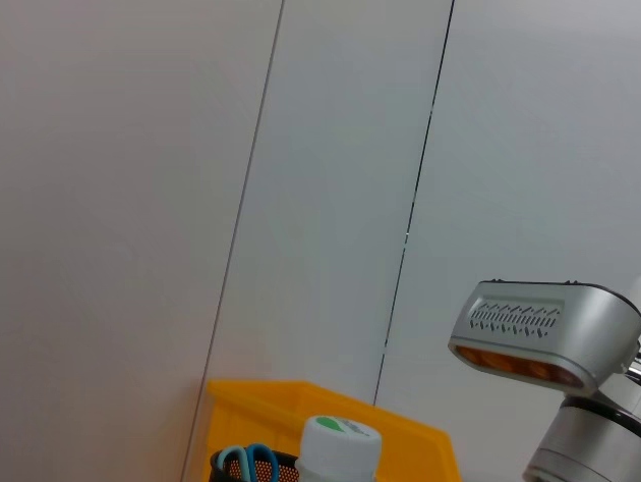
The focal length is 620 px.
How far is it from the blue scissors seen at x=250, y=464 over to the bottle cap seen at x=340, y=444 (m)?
0.228 m
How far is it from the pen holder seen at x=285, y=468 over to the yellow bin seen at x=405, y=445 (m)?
0.175 m
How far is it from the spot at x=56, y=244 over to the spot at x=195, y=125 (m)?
0.169 m
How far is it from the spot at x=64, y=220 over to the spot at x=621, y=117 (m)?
0.730 m
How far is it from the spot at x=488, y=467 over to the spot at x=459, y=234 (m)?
0.332 m
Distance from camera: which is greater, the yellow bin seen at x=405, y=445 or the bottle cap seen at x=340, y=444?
The yellow bin
